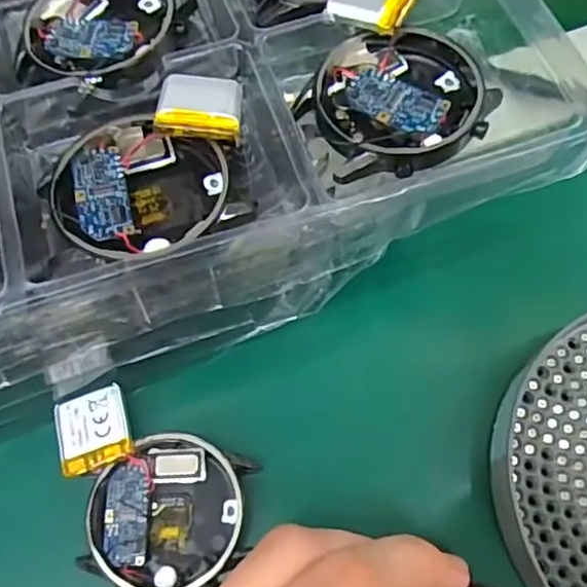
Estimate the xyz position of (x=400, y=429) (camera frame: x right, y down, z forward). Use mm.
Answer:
(35, 45, 204)

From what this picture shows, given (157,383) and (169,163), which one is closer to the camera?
(169,163)

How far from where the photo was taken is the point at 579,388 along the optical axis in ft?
0.638

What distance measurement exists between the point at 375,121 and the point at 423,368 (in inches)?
3.51

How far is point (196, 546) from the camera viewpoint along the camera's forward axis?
18.2 cm

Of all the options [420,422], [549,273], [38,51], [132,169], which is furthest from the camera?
[549,273]

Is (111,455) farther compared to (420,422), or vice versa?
(420,422)

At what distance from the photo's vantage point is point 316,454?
199 mm

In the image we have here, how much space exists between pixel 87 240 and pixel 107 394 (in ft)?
0.202

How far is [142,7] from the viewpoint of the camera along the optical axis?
7.49 inches

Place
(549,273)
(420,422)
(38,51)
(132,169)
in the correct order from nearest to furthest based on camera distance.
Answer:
1. (132,169)
2. (38,51)
3. (420,422)
4. (549,273)

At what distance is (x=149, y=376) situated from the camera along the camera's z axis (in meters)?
0.197

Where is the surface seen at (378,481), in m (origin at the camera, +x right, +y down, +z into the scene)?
(0.027, 0.060, 0.196)

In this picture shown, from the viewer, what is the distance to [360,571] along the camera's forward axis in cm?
13.8

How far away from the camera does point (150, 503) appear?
18.3 cm

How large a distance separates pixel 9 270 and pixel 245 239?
5.6cm

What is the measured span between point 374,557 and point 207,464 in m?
0.066

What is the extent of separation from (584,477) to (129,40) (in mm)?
183

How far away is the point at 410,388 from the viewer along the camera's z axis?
20.9 cm

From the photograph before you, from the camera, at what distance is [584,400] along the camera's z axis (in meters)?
0.193

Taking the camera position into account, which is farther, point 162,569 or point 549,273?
point 549,273

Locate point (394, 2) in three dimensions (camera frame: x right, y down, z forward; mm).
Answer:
(27, -79, 166)

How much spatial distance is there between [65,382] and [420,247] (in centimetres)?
12.9
